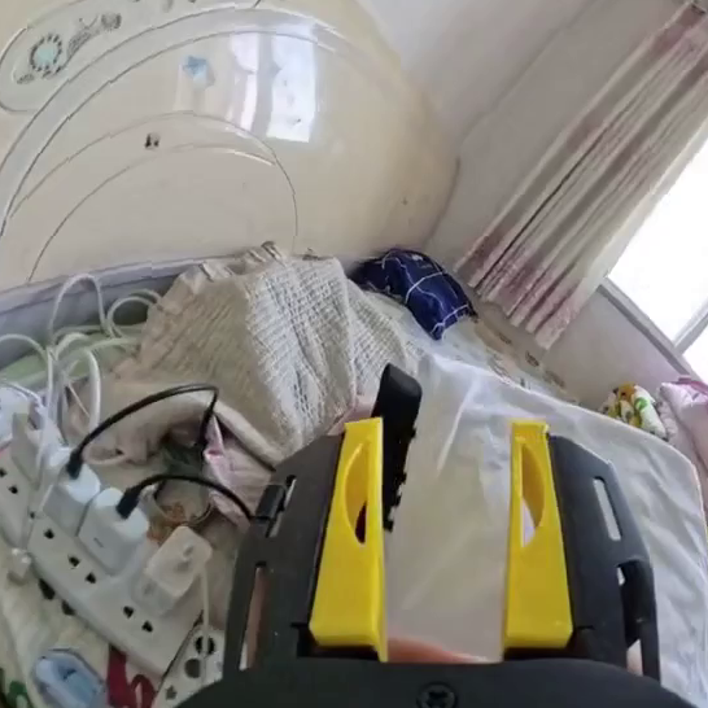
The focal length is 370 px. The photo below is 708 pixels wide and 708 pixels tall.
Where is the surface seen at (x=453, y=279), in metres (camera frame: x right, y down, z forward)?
(0.445, -0.353, 1.636)

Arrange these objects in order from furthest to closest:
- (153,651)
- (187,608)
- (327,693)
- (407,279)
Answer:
(407,279)
(187,608)
(153,651)
(327,693)

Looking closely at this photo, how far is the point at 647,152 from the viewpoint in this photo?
49.53 inches

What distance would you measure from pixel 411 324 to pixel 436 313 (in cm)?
12.5

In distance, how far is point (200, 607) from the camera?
0.247 meters

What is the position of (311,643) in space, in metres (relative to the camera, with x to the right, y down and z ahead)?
(-0.011, 0.055, 0.057)

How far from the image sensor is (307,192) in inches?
32.58

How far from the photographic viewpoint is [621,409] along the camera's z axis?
1.420 meters

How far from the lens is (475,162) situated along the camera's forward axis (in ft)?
5.540

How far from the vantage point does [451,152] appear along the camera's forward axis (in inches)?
59.14

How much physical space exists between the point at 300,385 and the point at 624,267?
204.7cm

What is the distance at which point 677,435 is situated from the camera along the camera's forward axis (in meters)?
1.025

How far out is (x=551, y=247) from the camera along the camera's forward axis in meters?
1.576

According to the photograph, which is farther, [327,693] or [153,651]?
[153,651]

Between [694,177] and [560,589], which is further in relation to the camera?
[694,177]

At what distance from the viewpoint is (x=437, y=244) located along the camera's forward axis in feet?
6.093

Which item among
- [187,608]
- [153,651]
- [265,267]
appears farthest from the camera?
[265,267]

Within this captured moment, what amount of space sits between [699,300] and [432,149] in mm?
1774

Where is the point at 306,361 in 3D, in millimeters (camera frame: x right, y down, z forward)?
(-63, 9, 490)

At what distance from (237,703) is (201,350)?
40.1 cm

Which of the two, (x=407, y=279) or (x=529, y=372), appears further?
(x=529, y=372)

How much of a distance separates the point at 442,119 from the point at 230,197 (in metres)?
1.033

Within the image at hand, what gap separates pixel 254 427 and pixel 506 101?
6.539 ft
